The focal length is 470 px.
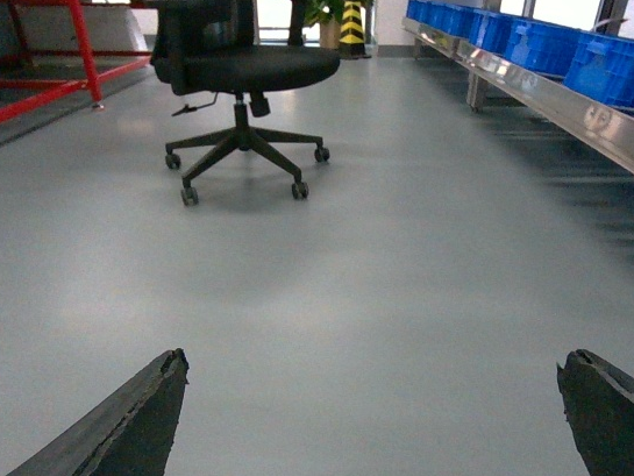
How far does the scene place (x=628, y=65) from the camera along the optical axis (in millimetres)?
1154

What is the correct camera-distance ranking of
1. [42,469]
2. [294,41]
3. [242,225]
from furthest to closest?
1. [294,41]
2. [242,225]
3. [42,469]

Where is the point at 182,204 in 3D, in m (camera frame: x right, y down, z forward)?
(-0.445, -0.110, 1.551)

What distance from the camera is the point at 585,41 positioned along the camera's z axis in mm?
1335

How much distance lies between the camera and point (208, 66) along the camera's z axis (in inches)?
54.28

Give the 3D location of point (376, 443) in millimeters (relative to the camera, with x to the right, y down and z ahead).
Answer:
(97, 336, 736)

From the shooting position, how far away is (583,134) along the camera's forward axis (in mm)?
1230

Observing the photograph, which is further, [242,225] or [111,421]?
[242,225]

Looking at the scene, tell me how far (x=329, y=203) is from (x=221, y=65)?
532 millimetres

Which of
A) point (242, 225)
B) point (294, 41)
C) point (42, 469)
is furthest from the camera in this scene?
point (294, 41)

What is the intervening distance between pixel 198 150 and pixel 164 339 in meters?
1.222

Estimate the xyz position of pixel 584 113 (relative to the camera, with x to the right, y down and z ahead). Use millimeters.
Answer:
(714, -332, 1226)

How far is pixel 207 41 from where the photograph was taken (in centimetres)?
164.6

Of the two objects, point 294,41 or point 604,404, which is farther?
point 294,41

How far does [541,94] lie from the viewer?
4.815 feet

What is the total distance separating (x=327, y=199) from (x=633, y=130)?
873 mm

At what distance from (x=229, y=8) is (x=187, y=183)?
0.666 metres

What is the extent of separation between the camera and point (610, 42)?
122.3 centimetres

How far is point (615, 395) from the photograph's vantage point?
0.257ft

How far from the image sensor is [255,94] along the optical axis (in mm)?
1622

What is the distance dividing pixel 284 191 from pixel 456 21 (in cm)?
156.6

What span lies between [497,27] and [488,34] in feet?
0.207
